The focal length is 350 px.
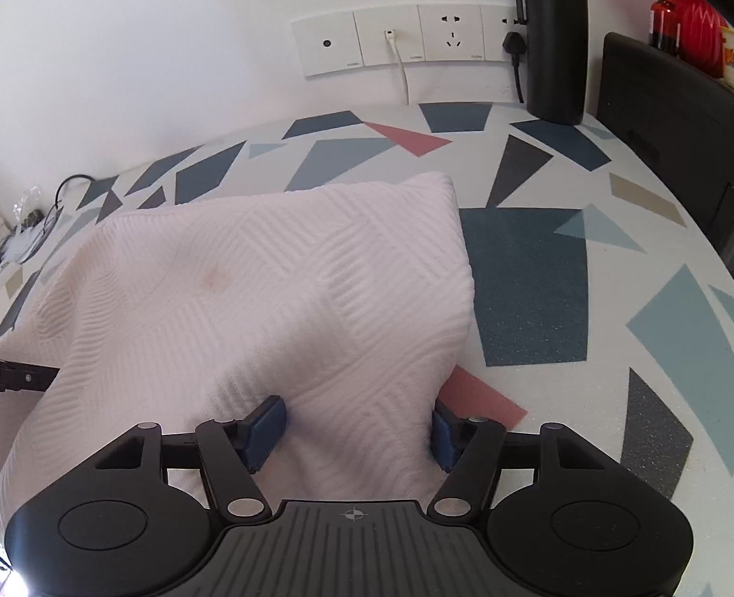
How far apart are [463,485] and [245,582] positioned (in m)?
0.046

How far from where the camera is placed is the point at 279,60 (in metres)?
0.417

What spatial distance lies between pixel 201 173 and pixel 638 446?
51.6 cm

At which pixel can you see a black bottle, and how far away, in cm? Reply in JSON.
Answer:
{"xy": [557, 53], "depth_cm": 30.7}

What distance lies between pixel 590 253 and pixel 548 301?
66mm

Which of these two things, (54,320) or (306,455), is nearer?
(306,455)

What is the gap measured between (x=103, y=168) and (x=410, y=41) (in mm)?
605

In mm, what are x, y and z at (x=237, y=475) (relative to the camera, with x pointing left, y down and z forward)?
(27, 37, 63)

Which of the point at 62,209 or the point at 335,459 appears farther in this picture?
the point at 62,209

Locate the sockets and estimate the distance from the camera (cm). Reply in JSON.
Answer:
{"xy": [405, 38], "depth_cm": 38.6}

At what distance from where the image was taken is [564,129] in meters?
0.363

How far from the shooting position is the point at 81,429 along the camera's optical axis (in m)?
0.130

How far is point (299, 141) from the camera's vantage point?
41.1 cm

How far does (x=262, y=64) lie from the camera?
1.378ft

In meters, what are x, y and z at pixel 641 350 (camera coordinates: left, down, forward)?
(-0.168, 0.028, 0.165)

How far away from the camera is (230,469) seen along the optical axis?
2.58 inches

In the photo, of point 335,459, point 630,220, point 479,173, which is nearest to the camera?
point 335,459

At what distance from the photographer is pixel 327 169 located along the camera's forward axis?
0.346m

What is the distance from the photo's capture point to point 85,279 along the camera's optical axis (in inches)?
8.08

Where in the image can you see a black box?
[671, 109]
